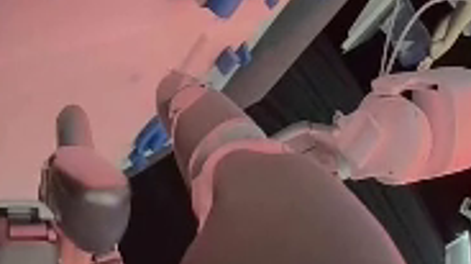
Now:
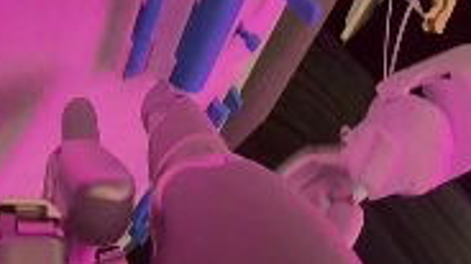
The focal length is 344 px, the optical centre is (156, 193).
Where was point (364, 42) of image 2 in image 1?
[361, 58]
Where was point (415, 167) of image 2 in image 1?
[395, 159]
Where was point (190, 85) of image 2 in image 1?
[221, 11]
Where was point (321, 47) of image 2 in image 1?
[320, 53]
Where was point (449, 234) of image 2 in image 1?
[415, 262]
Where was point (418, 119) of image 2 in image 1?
[404, 117]
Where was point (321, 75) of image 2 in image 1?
[316, 78]
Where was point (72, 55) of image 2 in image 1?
out of view
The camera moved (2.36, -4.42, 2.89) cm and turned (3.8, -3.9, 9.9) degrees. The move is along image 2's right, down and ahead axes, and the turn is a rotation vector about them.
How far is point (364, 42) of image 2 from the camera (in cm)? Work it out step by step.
Match in image 1: (361, 58)
Lens distortion: too large to triangulate
Depth ~ 206.2 cm
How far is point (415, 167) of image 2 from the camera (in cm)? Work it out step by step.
Match in image 1: (395, 159)
Lens distortion: too large to triangulate
Depth ~ 30.0 cm
